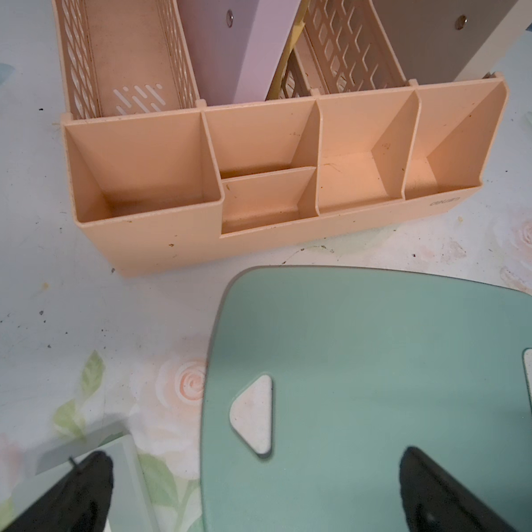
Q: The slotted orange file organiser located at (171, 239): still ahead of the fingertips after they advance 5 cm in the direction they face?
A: yes
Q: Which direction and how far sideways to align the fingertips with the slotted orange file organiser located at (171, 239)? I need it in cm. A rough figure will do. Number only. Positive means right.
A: -6
